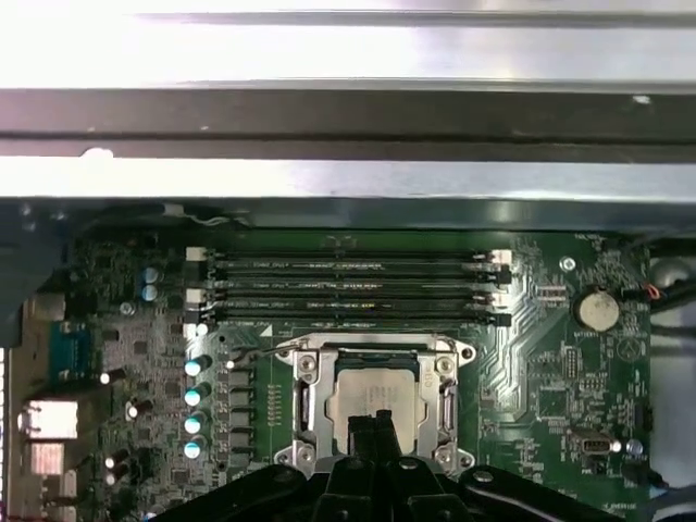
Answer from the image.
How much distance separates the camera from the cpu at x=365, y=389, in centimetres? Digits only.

21.4

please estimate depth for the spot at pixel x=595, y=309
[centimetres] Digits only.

21.7

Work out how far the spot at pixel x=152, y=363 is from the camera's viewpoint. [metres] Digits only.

0.222

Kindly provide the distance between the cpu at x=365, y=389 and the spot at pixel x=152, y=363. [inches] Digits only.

4.4

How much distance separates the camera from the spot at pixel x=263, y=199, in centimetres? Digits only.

7.6

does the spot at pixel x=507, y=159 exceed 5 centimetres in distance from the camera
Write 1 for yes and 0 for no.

1

